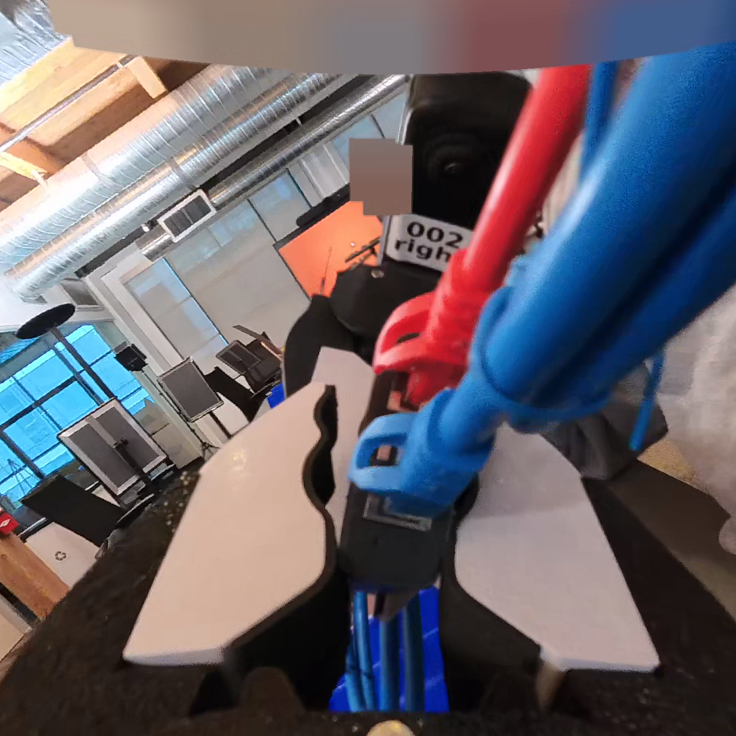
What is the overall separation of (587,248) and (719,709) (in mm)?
57

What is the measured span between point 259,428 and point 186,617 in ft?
0.157

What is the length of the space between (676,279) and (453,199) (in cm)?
15.1

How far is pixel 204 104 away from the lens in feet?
14.636

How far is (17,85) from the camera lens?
3866mm

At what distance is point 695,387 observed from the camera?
26.0 centimetres

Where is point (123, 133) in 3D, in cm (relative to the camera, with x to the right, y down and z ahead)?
(-206.2, -194.6, 440.7)

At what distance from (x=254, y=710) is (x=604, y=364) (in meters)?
0.057

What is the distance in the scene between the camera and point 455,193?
182mm

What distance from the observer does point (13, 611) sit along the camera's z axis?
422.5cm

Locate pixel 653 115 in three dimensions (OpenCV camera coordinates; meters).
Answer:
(0.022, -0.019, 0.037)

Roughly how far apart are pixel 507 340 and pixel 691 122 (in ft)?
0.076

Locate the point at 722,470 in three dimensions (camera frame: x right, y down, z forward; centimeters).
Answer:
(19.3, 5.7, 24.3)

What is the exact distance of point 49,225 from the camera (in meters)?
4.449

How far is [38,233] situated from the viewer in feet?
14.560

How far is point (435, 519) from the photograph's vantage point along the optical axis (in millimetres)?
89

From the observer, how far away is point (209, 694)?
0.189 feet
